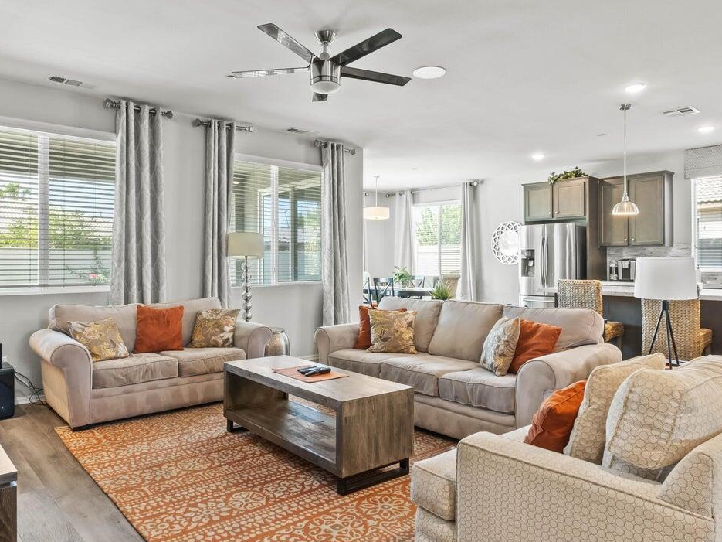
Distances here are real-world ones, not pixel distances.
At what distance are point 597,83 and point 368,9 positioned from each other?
2.41 meters

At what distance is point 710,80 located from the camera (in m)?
4.59

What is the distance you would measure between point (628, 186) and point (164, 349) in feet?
20.9

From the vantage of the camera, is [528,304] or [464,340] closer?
[464,340]

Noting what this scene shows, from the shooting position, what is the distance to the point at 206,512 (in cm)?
285

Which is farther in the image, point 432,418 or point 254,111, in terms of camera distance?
point 254,111

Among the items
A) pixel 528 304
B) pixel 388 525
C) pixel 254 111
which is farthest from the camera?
pixel 528 304

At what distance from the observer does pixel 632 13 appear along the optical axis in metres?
3.33

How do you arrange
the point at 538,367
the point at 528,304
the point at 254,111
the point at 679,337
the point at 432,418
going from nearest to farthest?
the point at 538,367 < the point at 432,418 < the point at 679,337 < the point at 254,111 < the point at 528,304

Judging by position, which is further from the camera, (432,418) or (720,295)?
(720,295)

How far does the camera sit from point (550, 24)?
11.5 feet

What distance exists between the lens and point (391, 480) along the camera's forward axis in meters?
3.25

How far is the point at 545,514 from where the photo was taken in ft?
5.62

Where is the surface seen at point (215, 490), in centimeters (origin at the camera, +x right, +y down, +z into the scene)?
(-76, 115, 309)

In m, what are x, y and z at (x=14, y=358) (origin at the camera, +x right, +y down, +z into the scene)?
(-2.90, 0.72, 4.92)

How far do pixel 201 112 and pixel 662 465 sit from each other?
5334mm

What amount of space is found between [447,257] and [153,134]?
697cm

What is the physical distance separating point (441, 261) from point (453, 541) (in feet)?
31.3

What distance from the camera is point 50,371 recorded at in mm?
4486

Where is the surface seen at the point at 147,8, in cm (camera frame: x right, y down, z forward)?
(-125, -154, 334)

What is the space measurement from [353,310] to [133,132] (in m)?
3.37

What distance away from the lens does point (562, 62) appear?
4184mm

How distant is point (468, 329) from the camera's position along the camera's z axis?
453 centimetres
